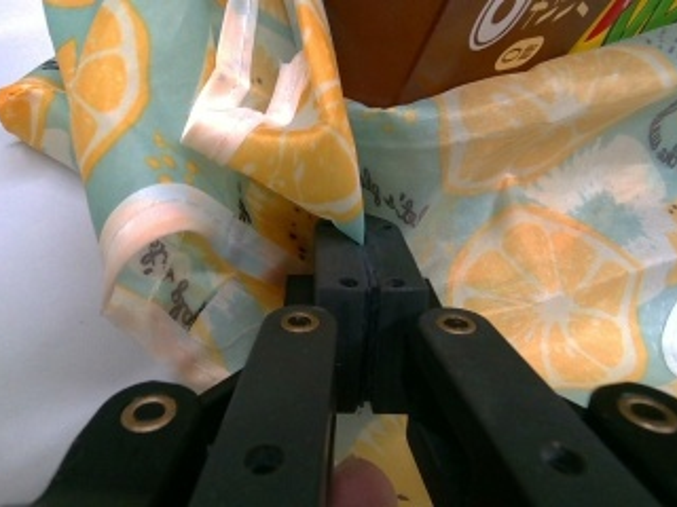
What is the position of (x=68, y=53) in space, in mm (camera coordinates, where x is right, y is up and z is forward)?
(-53, 40, 88)

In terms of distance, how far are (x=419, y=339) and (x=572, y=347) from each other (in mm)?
55

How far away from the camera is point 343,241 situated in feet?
0.316

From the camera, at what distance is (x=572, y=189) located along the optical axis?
0.443 ft

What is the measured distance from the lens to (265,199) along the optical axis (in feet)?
0.313

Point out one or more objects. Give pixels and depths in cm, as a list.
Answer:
- fabric [527,294]: 11.5 cm

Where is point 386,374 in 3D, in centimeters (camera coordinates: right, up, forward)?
(0.9, -2.2, 8.5)

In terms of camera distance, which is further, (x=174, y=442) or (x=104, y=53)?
(x=104, y=53)

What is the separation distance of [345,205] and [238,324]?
32mm

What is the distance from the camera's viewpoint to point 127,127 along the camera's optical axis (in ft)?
0.266

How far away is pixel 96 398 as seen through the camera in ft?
0.311

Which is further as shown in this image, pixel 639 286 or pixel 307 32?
pixel 639 286

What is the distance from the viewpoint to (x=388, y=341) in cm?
8.3

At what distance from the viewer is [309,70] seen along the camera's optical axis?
0.275 feet

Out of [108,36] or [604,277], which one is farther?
[604,277]

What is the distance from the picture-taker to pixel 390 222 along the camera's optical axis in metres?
0.107

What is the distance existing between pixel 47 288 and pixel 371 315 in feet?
0.250

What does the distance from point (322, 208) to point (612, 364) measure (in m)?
0.078
